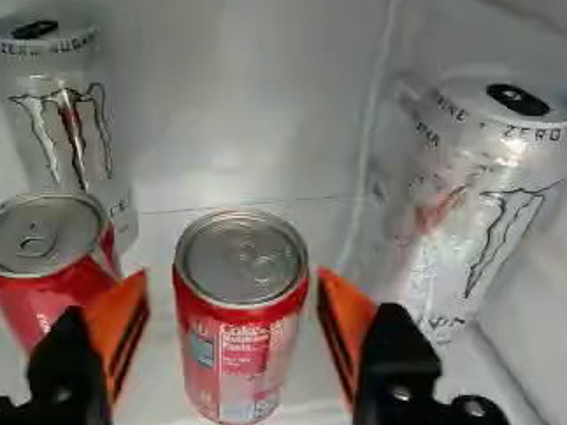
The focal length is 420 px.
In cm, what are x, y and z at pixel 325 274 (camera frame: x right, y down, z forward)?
(1.8, 2.7, 18.6)

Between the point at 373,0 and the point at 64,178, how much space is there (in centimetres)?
23.0

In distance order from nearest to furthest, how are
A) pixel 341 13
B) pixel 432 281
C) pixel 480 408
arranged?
pixel 480 408, pixel 432 281, pixel 341 13

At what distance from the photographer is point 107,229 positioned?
171 mm

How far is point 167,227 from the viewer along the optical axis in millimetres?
348

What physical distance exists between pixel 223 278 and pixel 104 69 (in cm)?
14.1

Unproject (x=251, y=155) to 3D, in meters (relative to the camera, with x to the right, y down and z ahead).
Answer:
(-0.026, -0.046, 0.333)

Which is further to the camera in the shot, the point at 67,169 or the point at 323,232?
the point at 323,232

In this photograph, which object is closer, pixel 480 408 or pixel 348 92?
pixel 480 408

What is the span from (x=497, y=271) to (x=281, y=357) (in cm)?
10.9

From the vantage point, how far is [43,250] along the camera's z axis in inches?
6.13

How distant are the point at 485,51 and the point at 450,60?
29mm

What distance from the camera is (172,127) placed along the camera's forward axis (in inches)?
11.85

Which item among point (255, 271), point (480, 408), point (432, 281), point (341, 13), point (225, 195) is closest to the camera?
point (480, 408)

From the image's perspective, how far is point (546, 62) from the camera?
0.214 metres

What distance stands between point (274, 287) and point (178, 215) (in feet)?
0.681

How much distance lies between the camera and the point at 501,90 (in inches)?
7.28

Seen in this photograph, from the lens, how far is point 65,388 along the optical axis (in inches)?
4.43

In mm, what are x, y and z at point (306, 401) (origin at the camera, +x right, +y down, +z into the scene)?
(20, 180, 404)

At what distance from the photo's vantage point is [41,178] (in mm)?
229

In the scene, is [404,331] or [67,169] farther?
[67,169]

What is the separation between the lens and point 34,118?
20.4 cm

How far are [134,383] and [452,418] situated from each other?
33.0 centimetres
